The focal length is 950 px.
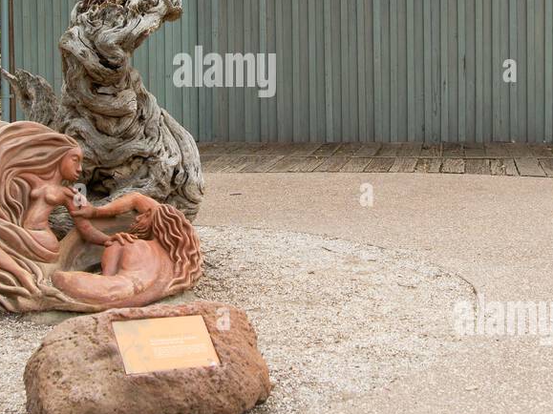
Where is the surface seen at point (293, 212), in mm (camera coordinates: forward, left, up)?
(8061, -141, -39)

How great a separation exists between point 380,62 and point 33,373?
9.43 m

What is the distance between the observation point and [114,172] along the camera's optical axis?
5.95 m

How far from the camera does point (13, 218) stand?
16.7 ft

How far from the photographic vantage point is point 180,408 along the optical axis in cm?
348

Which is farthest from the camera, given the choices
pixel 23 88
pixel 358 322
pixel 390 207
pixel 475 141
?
pixel 475 141

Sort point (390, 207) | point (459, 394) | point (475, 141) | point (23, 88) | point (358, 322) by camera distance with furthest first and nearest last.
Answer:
point (475, 141) > point (390, 207) > point (23, 88) > point (358, 322) > point (459, 394)

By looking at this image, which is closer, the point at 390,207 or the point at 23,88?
the point at 23,88

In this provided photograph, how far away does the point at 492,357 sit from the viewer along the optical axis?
4.33 m

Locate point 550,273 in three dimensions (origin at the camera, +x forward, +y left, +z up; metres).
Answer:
(5.96, -1.67, -0.40)

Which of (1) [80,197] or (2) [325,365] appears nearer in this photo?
(2) [325,365]

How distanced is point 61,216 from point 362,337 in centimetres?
213

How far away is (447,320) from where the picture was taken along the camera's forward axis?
492cm

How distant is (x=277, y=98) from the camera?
1263 cm

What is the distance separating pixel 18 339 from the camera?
456cm

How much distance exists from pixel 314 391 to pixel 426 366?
58cm

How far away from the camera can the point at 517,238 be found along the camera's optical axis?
22.9 feet

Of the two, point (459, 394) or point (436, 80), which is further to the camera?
point (436, 80)

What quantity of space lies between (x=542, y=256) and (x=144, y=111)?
2.79 metres

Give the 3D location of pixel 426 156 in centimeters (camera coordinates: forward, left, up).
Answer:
(1115, -174, 59)

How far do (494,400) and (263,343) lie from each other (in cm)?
117

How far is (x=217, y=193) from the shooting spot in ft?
29.9

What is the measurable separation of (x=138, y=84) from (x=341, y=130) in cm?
684
